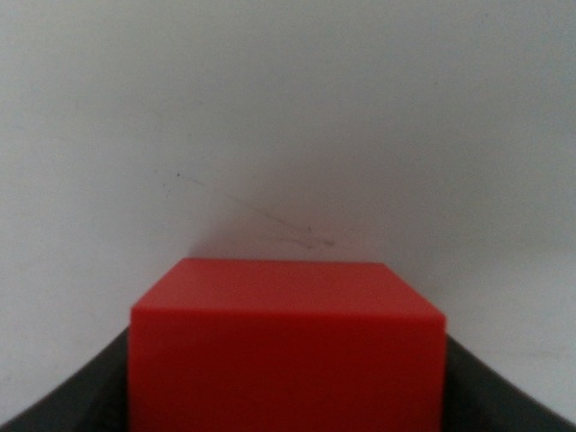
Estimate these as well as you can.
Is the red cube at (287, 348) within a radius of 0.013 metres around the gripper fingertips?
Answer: no
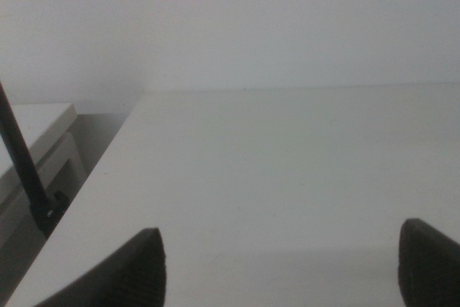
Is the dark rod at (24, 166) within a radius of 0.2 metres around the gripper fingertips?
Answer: no
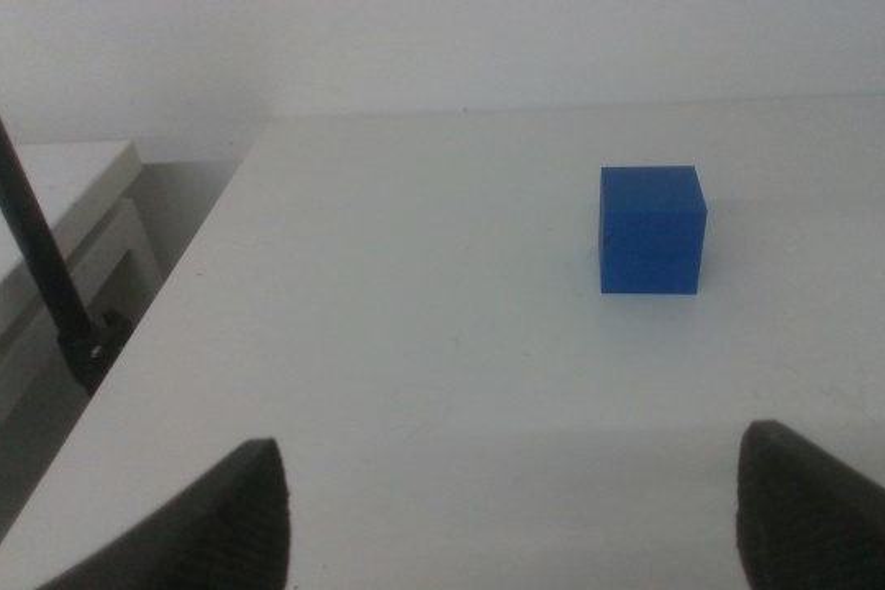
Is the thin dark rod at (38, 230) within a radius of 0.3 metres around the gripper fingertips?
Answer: no
